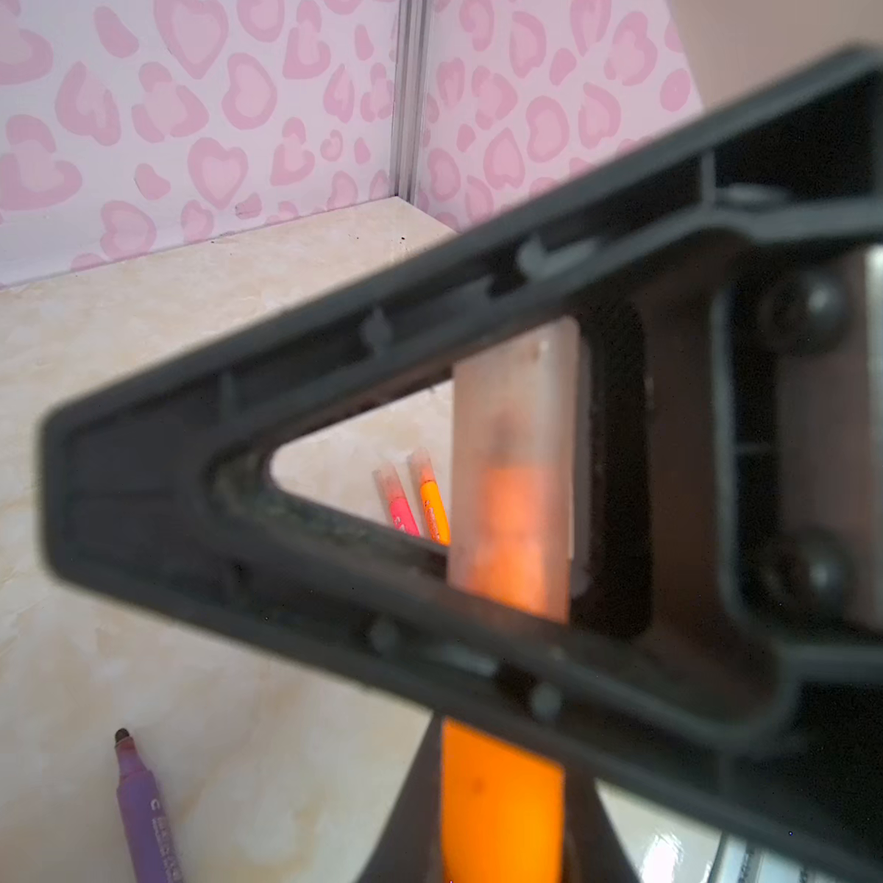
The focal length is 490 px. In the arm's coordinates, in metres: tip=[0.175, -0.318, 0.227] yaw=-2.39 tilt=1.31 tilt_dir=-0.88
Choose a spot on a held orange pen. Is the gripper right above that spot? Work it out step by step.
Held orange pen: at (495, 834)
Going straight down, the gripper lands: below the picture
Gap right in the picture ≈ -0.005 m
Gap up in the picture ≈ -0.021 m (measured parallel to the ground, though from here the point appears above the landing spot)
Picture right, in the arm's axes = (cos(yaw), sin(yaw)) = (cos(-2.39), sin(-2.39)) = (-0.731, -0.683)
Picture up, in the arm's axes = (-sin(yaw), cos(yaw)) = (0.683, -0.731)
Move = gap right · picture right + gap up · picture up = -0.005 · (-0.731, -0.683) + (-0.021) · (0.683, -0.731) = (-0.011, 0.019) m
Goal = tip + move = (0.175, -0.318) + (-0.011, 0.019) = (0.164, -0.299) m
Length of the move = √((-0.011)² + 0.019²) = 0.022 m
Lined up (within 0.02 m)? 0.022 ≥ 0.02, so no
